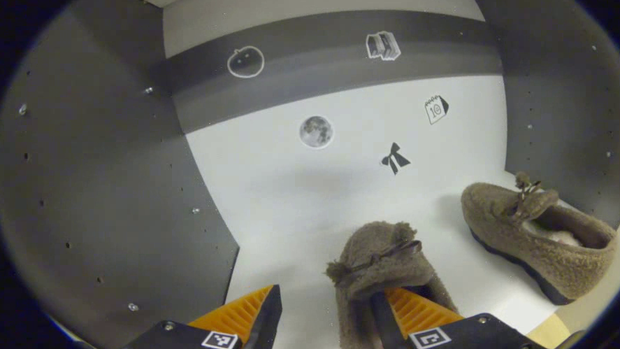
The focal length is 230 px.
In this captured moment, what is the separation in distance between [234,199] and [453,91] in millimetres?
397

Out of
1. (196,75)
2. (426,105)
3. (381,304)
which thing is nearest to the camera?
(381,304)

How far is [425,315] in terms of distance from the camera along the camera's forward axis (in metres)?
0.085

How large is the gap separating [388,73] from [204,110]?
0.265 m

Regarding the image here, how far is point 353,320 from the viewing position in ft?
0.386

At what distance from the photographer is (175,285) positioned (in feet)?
0.485

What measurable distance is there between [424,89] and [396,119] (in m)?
0.075

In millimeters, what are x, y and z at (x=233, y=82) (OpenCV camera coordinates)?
(-103, -140, 265)

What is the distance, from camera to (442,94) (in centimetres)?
28.7

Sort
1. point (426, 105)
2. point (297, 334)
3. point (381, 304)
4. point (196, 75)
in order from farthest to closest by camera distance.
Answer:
point (426, 105) → point (196, 75) → point (297, 334) → point (381, 304)

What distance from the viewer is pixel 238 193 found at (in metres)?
0.313

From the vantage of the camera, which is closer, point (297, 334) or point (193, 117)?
point (297, 334)

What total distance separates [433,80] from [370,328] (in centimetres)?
36.2

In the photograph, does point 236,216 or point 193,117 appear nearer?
point 193,117

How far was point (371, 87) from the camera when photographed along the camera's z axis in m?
0.283

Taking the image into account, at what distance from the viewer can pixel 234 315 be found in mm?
96

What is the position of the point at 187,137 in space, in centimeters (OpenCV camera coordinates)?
(-16.1, -5.5, 25.9)

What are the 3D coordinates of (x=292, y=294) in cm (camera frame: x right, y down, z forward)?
(-2.2, 16.2, 23.0)

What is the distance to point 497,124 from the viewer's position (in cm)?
29.8

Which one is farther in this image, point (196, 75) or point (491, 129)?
point (491, 129)

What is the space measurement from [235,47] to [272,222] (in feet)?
0.972

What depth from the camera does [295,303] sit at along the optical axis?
21.7 centimetres

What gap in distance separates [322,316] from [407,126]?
30.5 centimetres
